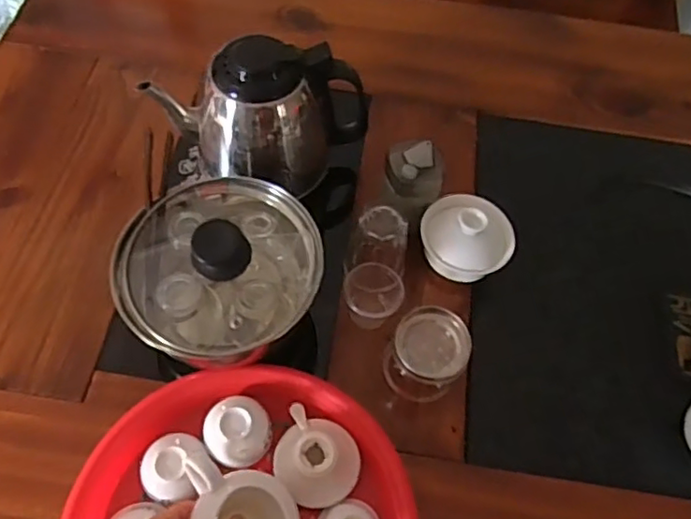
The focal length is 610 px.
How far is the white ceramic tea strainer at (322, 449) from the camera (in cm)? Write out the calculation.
Edges: (301, 403), (301, 506)
Actual size ~ 8.1 cm
Size in the image = 506 - 403 = 103 px
Distance = focal length * actual size / size in the image = 610 * 8.1 / 103 = 48.0 cm
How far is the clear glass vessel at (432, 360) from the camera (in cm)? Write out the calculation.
Edges: (427, 305), (427, 402)
Actual size ~ 8.1 cm
Size in the image = 402 - 305 = 97 px
Distance = focal length * actual size / size in the image = 610 * 8.1 / 97 = 50.9 cm
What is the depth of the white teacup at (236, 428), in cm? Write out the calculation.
Edges: (236, 395), (236, 469)
Actual size ~ 5.9 cm
Size in the image = 469 - 395 = 74 px
Distance = focal length * actual size / size in the image = 610 * 5.9 / 74 = 48.6 cm
